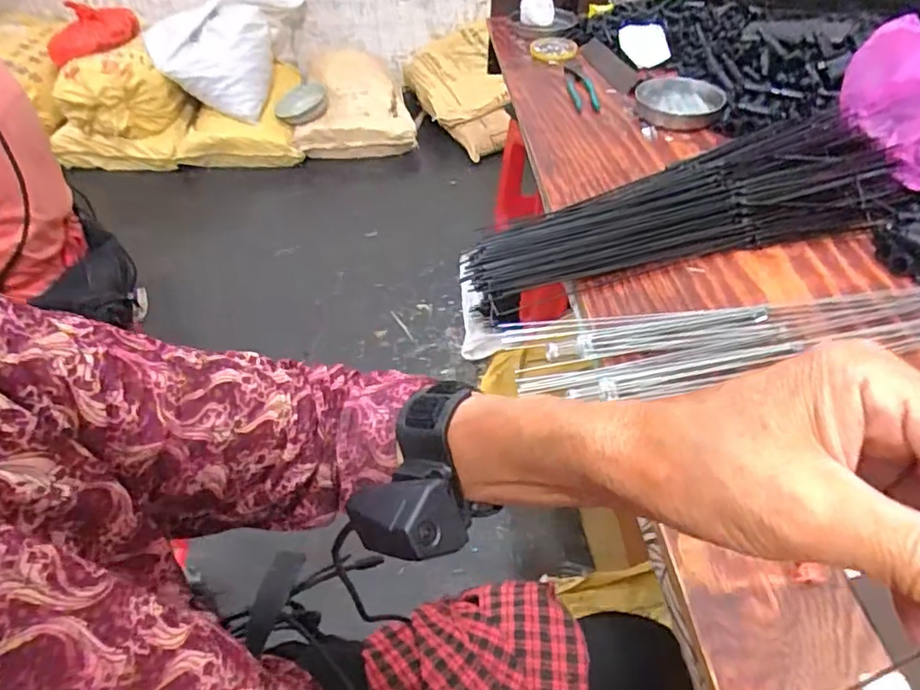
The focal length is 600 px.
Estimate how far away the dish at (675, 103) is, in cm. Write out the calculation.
Edge pixels: (633, 92), (726, 104)
True span across the view ≈ 14.7 cm
Apparent span = √((726 − 633)² + (104 − 92)²) = 94 px
Distance from the camera = focal length × true span / apparent span = 600 × 14.7 / 94 = 93.8 cm
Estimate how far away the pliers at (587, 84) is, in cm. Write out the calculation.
Edge pixels: (575, 65), (595, 112)
True span across the view ≈ 8.5 cm
Apparent span = √((595 − 575)² + (112 − 65)²) = 51 px
Distance from the camera = focal length × true span / apparent span = 600 × 8.5 / 51 = 100.0 cm
